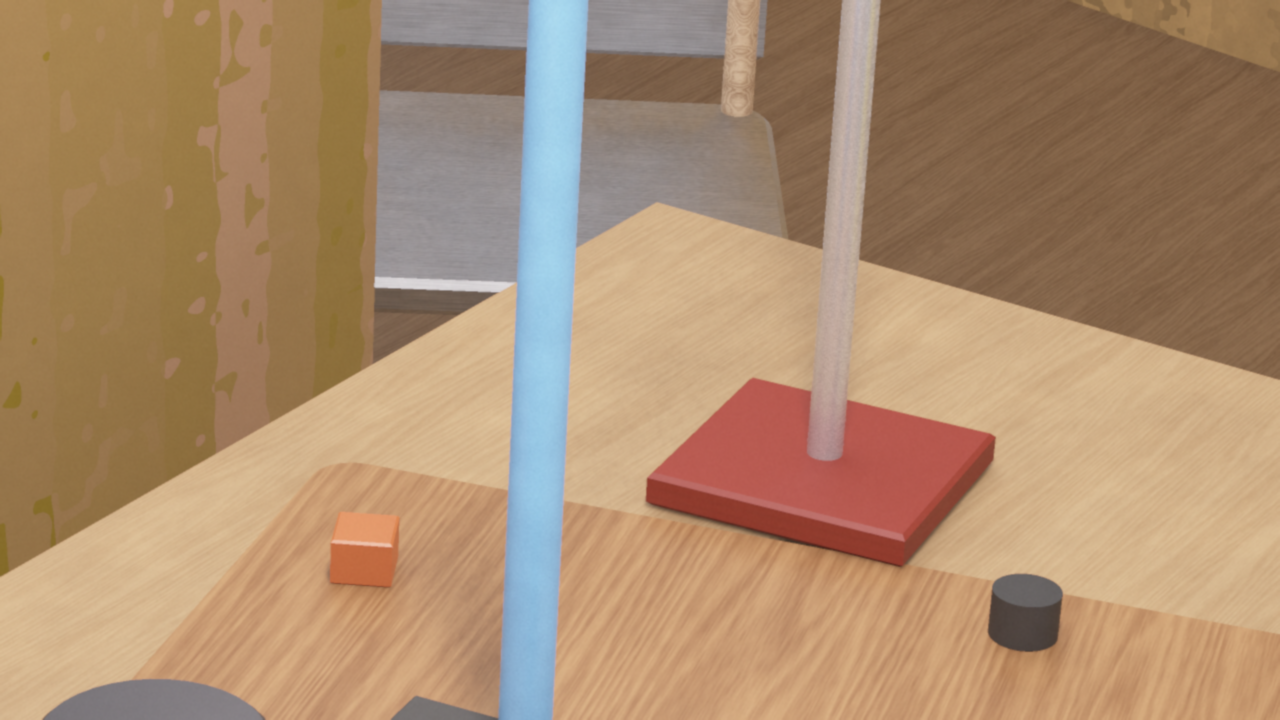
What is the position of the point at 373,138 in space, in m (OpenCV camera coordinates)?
(-0.138, -0.115, 1.965)

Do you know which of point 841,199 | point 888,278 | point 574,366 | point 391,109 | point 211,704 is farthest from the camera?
point 391,109

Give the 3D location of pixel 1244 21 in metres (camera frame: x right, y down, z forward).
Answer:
(0.775, -0.434, 4.862)

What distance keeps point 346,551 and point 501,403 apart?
0.607 feet

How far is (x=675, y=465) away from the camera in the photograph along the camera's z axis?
1.572m

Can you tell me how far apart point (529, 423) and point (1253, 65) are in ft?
12.131

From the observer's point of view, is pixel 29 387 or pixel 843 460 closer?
pixel 843 460

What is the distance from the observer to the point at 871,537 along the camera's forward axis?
5.020ft

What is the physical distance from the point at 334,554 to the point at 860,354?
33.0 centimetres

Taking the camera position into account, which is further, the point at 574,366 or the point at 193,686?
the point at 574,366

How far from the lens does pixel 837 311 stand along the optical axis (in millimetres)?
1555

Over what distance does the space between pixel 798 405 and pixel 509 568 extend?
0.347 metres

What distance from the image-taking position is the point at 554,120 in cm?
123.3

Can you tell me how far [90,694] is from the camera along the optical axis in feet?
3.828

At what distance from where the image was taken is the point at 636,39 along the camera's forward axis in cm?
330.3

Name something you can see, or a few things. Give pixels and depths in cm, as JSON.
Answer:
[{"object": "cap", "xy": [1025, 612], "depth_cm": 146.6}]

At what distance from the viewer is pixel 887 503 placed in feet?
5.086

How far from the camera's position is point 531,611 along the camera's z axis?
4.295ft
